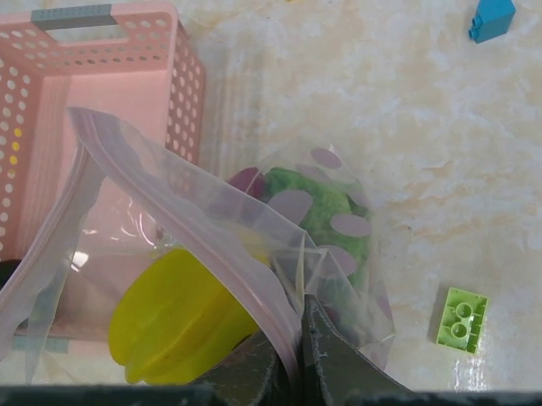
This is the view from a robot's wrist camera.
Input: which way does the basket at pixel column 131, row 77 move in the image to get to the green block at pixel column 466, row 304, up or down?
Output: down
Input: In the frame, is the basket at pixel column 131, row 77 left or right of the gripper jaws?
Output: left
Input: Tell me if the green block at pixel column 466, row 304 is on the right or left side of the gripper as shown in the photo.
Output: right
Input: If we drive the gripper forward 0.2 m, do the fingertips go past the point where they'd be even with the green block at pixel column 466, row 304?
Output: yes
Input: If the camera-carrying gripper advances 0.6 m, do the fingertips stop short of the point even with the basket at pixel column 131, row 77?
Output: no
